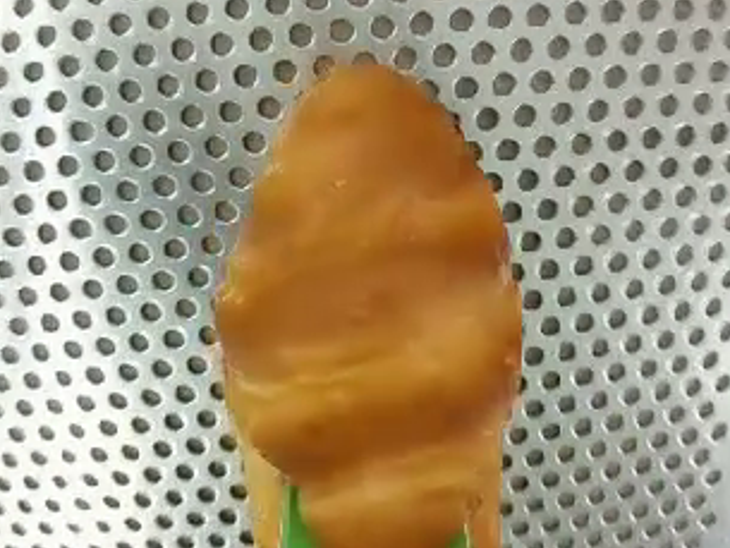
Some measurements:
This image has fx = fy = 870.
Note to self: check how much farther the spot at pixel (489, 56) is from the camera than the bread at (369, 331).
58 mm

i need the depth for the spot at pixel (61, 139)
176 mm

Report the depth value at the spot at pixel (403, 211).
120 mm

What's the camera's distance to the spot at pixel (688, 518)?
216 mm

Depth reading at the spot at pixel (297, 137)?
125 mm

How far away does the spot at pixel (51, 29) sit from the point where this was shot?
170 mm

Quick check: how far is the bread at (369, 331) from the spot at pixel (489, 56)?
83 mm

